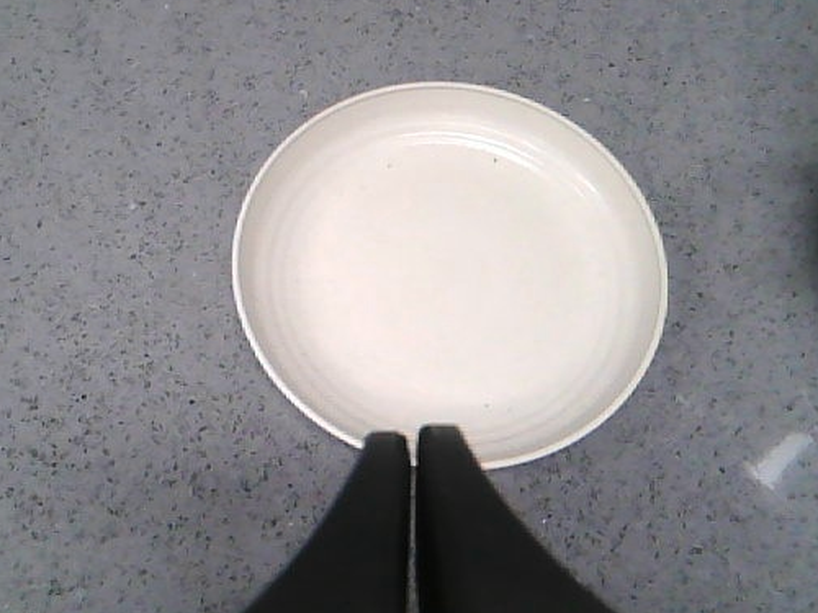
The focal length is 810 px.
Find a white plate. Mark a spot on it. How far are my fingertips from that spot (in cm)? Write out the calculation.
Where the fingertips would meet: pixel (411, 482), depth: about 12.0 cm
White plate: pixel (449, 257), depth: about 38.6 cm
Ahead = object depth - fingertip depth = 38.6 - 12.0 = 26.6 cm
Right of the fingertips: about 1.9 cm
Down from the fingertips: about -4.1 cm
Total distance = sqrt(ahead^2 + right^2 + down^2) = sqrt(26.6^2 + 1.9^2 + (-4.1)^2) = 27.0 cm
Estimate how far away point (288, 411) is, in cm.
35.7
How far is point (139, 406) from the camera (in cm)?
35.6
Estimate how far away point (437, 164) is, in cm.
40.8
